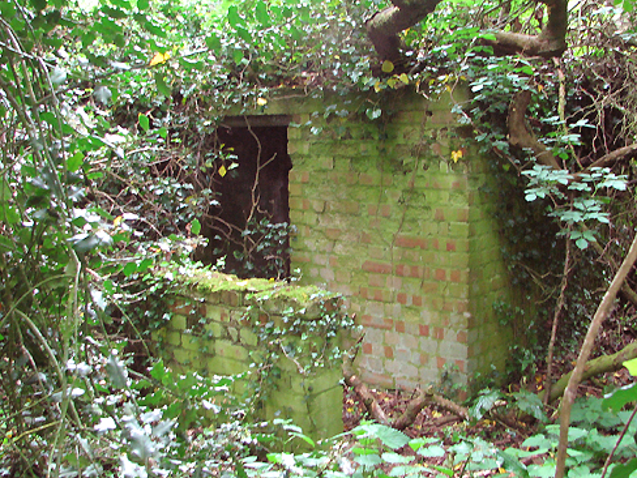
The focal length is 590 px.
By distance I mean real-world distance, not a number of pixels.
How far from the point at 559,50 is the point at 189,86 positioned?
3.07 metres

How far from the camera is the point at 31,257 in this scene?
66.9 inches

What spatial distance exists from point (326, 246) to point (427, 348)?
1.20m

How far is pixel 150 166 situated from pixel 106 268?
151 inches

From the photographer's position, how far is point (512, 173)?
178 inches

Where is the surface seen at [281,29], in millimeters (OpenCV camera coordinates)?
(-162, -915, 2578)

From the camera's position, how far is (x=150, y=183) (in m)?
5.05

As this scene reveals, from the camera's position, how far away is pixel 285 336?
3.44 meters

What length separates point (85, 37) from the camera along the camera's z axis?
1.72 metres

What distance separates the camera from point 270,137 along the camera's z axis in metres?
6.25

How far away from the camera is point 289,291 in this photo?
3.51 meters

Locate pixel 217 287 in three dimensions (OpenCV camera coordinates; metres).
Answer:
(-0.65, 0.31, 3.82)

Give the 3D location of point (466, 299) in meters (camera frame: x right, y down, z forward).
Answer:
(1.09, 0.44, 4.36)

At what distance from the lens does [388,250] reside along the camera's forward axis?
4727 mm

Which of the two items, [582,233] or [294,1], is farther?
[582,233]

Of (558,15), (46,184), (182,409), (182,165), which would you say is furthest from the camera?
(182,165)

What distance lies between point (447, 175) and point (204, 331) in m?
2.06

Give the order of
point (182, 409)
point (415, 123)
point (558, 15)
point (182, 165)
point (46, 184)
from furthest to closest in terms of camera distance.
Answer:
point (182, 165) > point (415, 123) > point (558, 15) > point (182, 409) > point (46, 184)

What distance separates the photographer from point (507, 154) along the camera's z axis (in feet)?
13.9

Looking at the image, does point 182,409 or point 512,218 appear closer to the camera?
point 182,409

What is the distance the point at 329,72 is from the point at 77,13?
265 centimetres

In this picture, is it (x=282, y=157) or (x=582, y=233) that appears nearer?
(x=582, y=233)

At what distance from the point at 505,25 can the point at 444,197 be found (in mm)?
1454
